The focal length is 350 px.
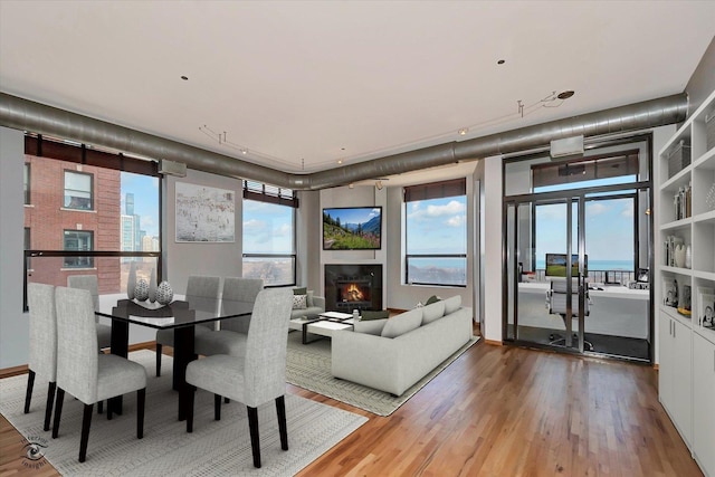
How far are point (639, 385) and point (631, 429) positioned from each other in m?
1.15

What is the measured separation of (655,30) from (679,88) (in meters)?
1.33

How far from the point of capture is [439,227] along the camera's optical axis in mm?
7500

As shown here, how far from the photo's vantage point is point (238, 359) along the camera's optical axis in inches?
102

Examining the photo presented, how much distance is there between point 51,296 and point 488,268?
496cm

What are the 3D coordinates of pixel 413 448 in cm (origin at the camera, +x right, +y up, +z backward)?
(39, -146, -243)

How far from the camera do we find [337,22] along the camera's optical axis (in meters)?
2.45

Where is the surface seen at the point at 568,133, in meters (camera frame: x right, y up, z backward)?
(2.40, 1.20, -3.98)

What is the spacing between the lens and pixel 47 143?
4.32 meters

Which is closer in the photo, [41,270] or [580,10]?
[580,10]

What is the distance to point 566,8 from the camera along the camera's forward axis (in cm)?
230

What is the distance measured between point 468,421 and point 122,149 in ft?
15.5

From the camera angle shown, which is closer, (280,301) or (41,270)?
(280,301)

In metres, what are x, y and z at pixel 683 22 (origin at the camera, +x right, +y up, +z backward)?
(2.30, 1.52, -2.46)

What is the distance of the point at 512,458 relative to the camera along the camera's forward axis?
7.61ft

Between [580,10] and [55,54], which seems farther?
[55,54]

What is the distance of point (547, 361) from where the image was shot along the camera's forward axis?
4359mm

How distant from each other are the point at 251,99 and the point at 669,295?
14.3 ft

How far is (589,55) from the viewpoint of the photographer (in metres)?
2.84

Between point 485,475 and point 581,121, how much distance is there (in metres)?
3.72

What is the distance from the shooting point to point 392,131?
4617 mm

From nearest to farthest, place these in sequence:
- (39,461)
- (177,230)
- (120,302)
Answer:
(39,461), (120,302), (177,230)

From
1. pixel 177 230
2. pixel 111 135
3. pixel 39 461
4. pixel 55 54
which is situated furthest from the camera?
pixel 177 230
